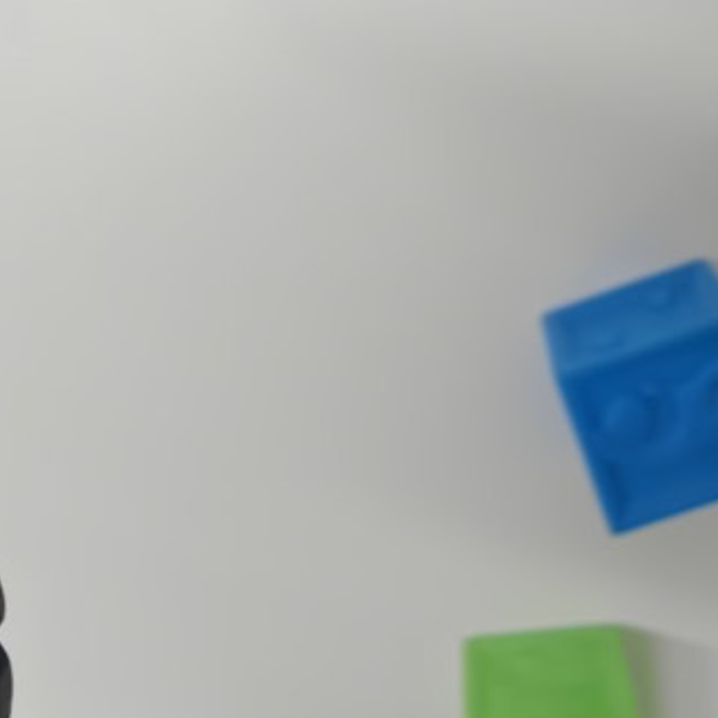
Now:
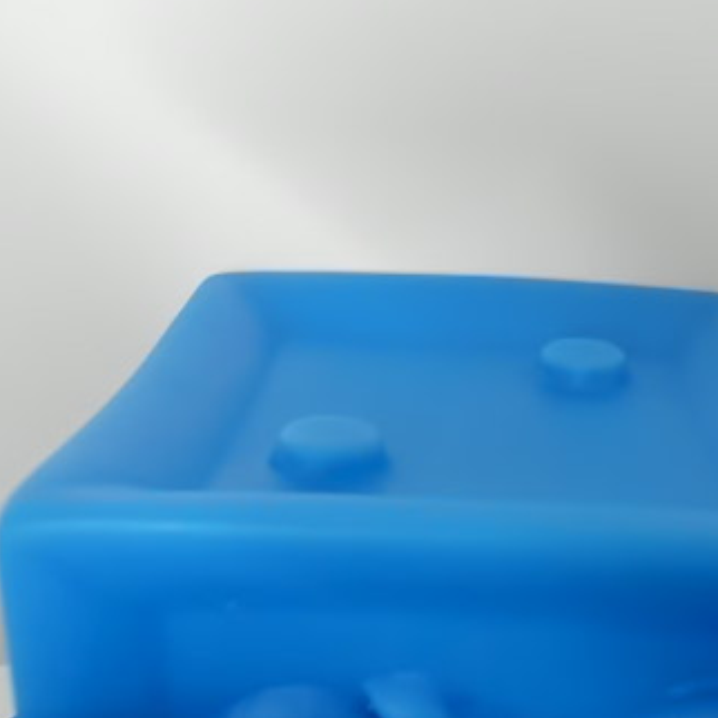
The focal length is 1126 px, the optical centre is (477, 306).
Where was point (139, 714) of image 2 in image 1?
[596, 410]
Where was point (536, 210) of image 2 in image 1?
[635, 259]
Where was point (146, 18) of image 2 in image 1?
[504, 250]
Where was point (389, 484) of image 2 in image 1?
[629, 343]
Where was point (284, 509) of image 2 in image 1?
[611, 353]
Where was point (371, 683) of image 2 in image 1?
[643, 384]
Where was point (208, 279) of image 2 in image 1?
[547, 316]
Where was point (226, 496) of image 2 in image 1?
[597, 356]
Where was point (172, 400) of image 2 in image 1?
[568, 346]
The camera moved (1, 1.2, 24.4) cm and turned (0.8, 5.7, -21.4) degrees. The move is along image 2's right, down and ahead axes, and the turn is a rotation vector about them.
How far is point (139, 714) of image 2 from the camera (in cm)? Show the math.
Same point in image 1: (596, 410)
Lens distortion: small
With the camera's turn undone = (596, 410) rotated by (-0.8, -5.7, 21.4) degrees = (437, 441)
Shift in x = 437 - 139 = 298 px
Pixels from centre = 437 - 477 = -40 px
Depth = (focal length * move right - pixels from centre * move ahead) / shift = (1126 * 1 - (-40) * 24.4) / 298 = (1126 - (-976)) / 298 = 2102 / 298 = 7.1 cm
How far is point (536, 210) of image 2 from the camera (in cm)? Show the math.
Same point in image 1: (635, 259)
Lens distortion: small
With the camera's turn undone = (635, 259) rotated by (-0.8, -5.7, 21.4) degrees = (528, 314)
Shift in y = 314 - 210 = 104 px
Pixels from centre = 314 - 306 = 8 px
Depth = (focal length * move down - pixels from centre * move ahead) / shift = (1126 * 1.2 - 8 * 24.4) / 104 = (1351.2 - 195.2) / 104 = 1156 / 104 = 11.1 cm
